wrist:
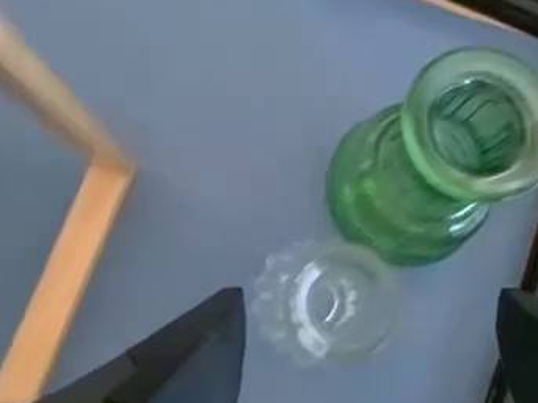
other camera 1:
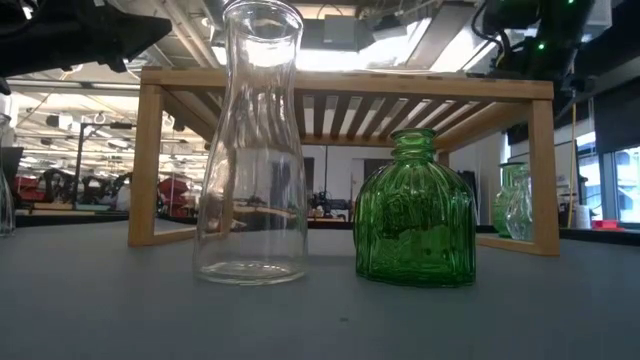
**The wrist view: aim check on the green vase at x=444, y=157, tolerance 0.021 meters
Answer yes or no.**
no

